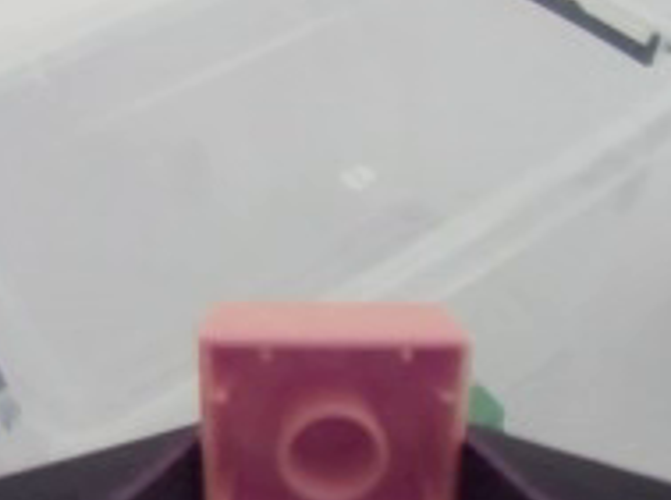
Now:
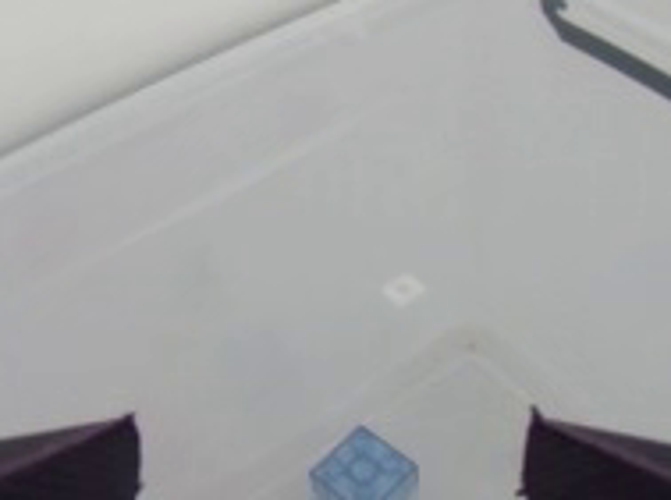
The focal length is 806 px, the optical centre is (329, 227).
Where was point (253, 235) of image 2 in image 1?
[241, 110]
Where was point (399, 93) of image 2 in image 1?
[353, 8]
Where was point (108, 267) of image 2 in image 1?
[134, 124]
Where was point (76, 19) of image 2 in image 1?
out of view
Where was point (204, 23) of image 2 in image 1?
out of view
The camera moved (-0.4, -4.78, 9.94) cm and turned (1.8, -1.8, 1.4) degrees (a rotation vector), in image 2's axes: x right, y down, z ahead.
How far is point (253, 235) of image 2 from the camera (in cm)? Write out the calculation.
Match in image 1: (241, 110)
Lens distortion: small
Without the rotation = (241, 110) rotated by (-1.8, 1.8, -1.4) degrees = (264, 138)
Parallax in y = 138 - 235 = -97 px
Pixels from centre = 138 - 227 = -89 px
Depth = (focal length * move down - pixels from centre * move ahead) / parallax = (806 * (-4.78) - (-89) * 9.94) / (-97) = (-3852.68 - (-884.66)) / (-97) = -2968.02 / (-97) = 30.6 cm
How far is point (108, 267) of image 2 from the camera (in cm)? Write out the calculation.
Match in image 1: (134, 124)
Lens distortion: small
Without the rotation = (134, 124) rotated by (-1.8, 1.8, -1.4) degrees = (159, 155)
Parallax in y = 155 - 267 = -112 px
Pixels from centre = 155 - 227 = -72 px
Depth = (focal length * move down - pixels from centre * move ahead) / parallax = (806 * (-4.78) - (-72) * 9.94) / (-112) = (-3852.68 - (-715.68)) / (-112) = -3137 / (-112) = 28.0 cm
